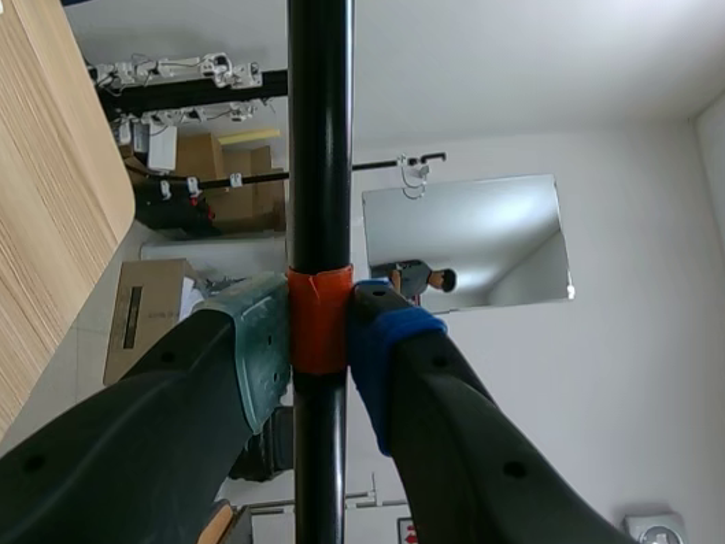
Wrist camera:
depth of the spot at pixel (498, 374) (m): 2.5
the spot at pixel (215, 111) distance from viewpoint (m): 1.9
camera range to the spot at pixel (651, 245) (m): 2.5
